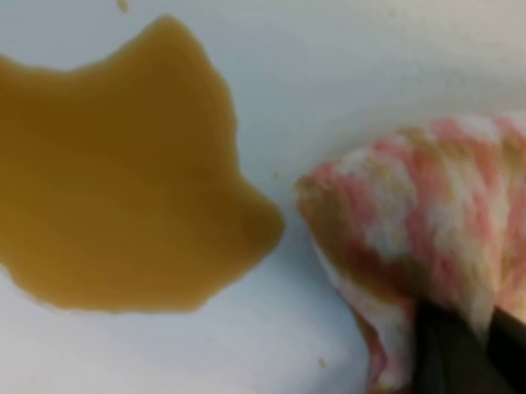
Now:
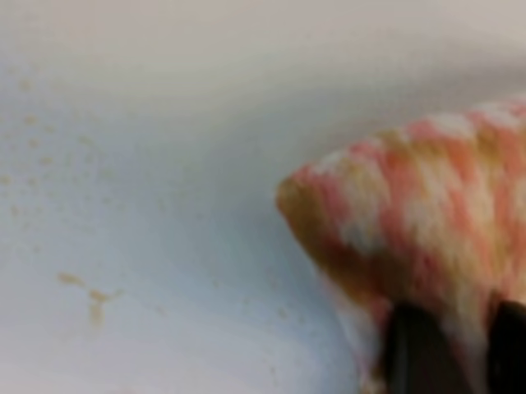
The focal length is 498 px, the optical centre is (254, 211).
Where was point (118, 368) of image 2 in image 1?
out of view
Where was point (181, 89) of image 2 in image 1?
out of view
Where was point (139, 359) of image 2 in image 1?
out of view
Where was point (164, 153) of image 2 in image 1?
out of view
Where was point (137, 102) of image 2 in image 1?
out of view
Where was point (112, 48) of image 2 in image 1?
out of view
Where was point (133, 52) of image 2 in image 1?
out of view
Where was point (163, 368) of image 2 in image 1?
out of view
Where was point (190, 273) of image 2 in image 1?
out of view
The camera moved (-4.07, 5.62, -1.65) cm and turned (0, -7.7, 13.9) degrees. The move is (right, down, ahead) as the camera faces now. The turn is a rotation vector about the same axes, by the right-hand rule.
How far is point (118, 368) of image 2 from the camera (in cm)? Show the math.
In image 1: out of view, so can't triangulate
Estimated depth ≈ 14.2 cm
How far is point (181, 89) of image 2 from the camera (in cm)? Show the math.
In image 1: out of view, so can't triangulate
Estimated depth ≈ 14.8 cm
